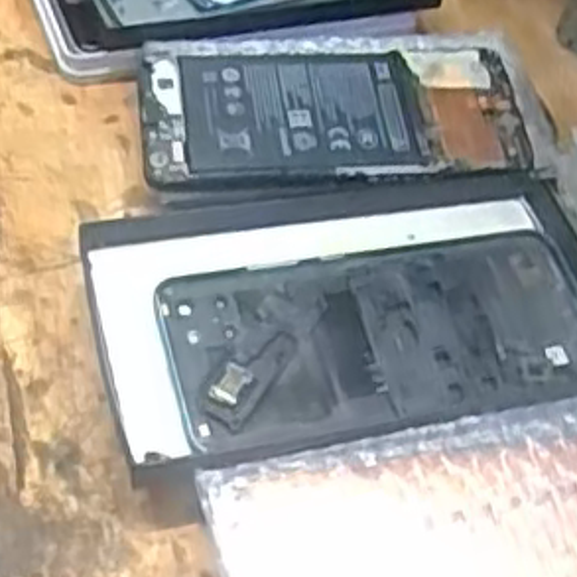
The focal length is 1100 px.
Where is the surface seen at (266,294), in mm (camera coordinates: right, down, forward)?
(-8, 2, 411)

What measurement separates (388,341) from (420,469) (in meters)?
0.057

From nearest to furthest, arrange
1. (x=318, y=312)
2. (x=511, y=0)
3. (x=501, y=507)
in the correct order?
(x=501, y=507)
(x=318, y=312)
(x=511, y=0)

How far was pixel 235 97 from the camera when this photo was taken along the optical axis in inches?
18.09

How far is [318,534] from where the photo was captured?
0.351 m

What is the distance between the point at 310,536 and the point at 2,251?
17.2 centimetres

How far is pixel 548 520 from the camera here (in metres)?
0.364

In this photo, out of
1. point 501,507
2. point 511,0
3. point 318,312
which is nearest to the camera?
point 501,507

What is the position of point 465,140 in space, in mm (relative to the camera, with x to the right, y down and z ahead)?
(75, -62, 459)

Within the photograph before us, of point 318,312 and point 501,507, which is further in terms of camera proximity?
point 318,312

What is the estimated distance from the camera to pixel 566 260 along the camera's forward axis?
438mm

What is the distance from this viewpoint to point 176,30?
1.616 feet

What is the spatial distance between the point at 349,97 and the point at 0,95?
0.152 m

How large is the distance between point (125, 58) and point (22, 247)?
0.357 ft

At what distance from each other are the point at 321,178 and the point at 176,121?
6.5 cm

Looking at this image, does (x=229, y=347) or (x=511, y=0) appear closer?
(x=229, y=347)

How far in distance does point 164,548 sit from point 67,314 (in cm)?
10.0

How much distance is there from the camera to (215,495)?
0.354 meters

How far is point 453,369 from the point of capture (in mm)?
402

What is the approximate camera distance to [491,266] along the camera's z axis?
0.435 m

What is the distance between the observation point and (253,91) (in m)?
0.461

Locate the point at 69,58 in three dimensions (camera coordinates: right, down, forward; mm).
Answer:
(-97, -103, 488)

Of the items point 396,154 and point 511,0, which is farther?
point 511,0
